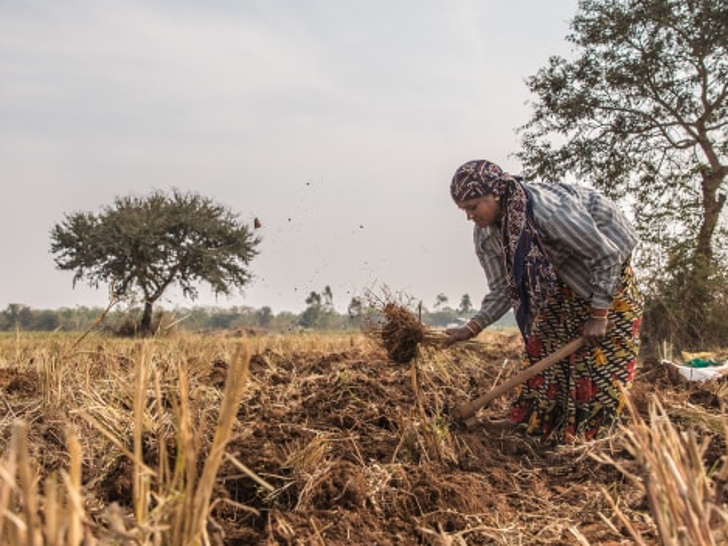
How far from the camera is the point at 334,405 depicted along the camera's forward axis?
408 centimetres

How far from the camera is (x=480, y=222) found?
3.97m

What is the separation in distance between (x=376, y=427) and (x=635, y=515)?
1.45m

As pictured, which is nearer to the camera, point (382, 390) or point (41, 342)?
point (382, 390)

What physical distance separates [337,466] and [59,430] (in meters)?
1.49

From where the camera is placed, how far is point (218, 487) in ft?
7.59

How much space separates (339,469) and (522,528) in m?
0.72

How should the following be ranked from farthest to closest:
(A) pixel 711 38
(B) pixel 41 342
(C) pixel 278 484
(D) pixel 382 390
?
(A) pixel 711 38 > (B) pixel 41 342 > (D) pixel 382 390 > (C) pixel 278 484

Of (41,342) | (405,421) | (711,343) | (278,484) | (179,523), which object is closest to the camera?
(179,523)

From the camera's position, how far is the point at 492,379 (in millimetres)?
6236

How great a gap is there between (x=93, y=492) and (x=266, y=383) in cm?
251

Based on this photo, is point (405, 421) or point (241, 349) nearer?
point (241, 349)

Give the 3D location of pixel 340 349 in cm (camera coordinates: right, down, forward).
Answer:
(-31, 101, 922)

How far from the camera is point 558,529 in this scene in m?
2.50

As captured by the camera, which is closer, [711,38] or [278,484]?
[278,484]

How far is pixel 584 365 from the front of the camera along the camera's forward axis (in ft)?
13.1

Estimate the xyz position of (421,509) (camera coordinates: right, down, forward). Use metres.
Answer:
(0.22, 0.91, 2.70)

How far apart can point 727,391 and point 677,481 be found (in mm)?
3873

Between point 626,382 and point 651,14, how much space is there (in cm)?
1711

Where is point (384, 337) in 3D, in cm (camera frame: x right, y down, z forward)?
(12, 39, 427)

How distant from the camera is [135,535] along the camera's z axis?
1355mm

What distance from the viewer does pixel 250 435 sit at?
3242mm

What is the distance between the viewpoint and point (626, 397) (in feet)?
5.45
